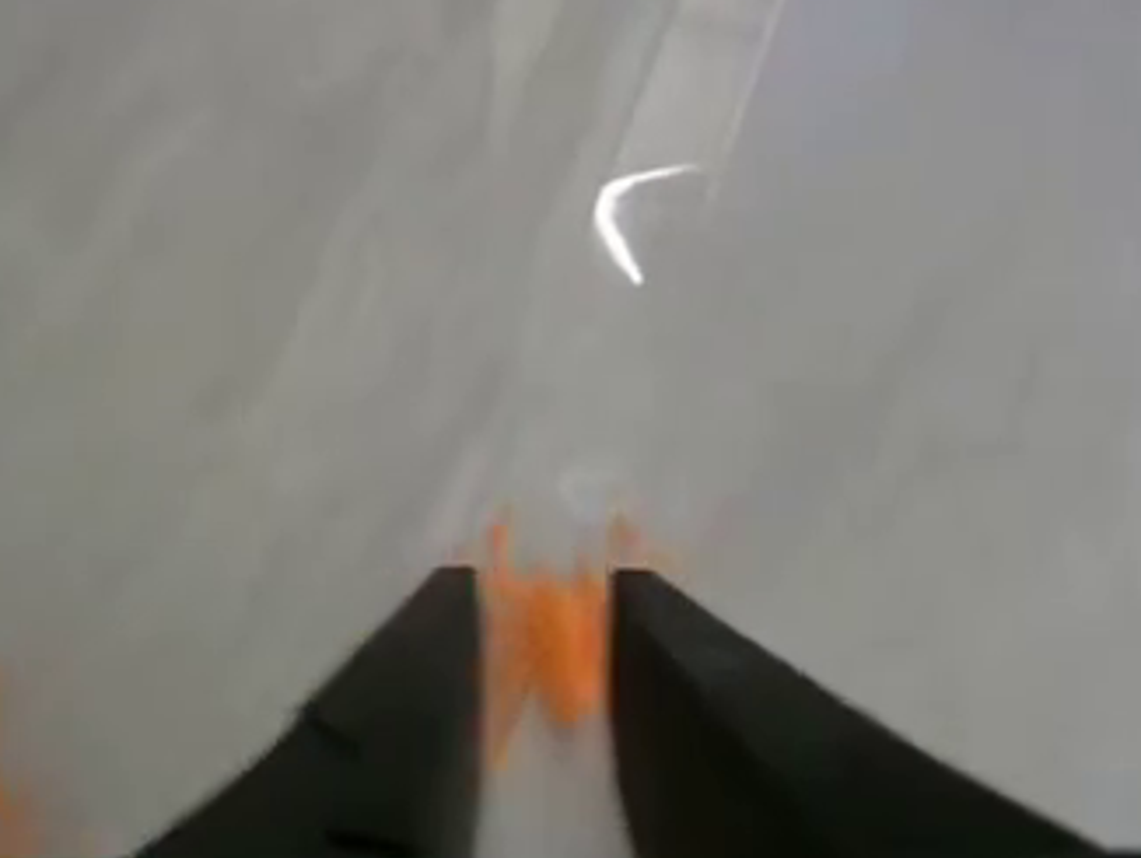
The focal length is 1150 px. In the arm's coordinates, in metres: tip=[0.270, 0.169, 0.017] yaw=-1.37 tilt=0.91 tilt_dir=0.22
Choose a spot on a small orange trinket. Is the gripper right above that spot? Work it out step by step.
Small orange trinket: pixel (547, 642)
Going straight down, the gripper lands at: (557, 721)
Offset right in the picture: about 0.000 m
Offset up in the picture: about 0.009 m
Picture right, in the arm's axes = (cos(yaw), sin(yaw)) = (cos(-1.37), sin(-1.37)) = (0.199, -0.980)
Picture up, in the arm's axes = (-sin(yaw), cos(yaw)) = (0.980, 0.199)
Move = offset right * picture right + offset up * picture up = 0.000 * (0.199, -0.980) + 0.009 * (0.980, 0.199) = (0.009, 0.002) m
New position = tip + move = (0.270, 0.169) + (0.009, 0.002) = (0.279, 0.171) m
Distance to move = sqrt(0.009^2 + 0.002^2) = 0.009 m
Lined up (within 0.02 m)? 0.009 < 0.02, so yes
